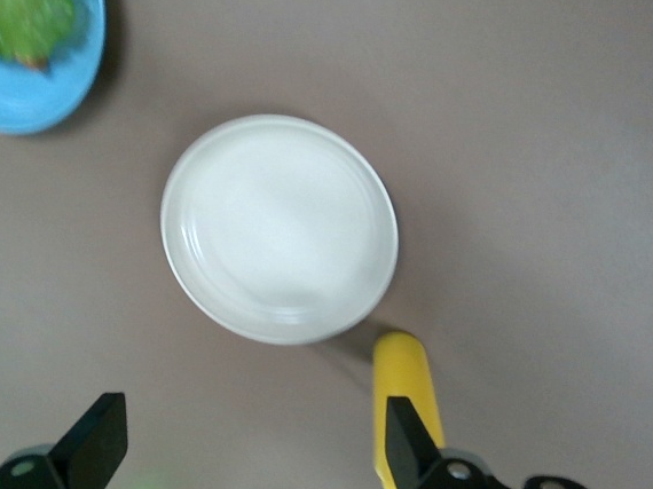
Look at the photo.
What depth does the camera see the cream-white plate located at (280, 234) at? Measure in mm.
389 millimetres
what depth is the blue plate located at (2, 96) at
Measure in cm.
38.0 centimetres
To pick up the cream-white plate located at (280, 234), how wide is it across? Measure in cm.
19.7 centimetres
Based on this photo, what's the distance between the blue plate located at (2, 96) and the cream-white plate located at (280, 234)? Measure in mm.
268 millimetres
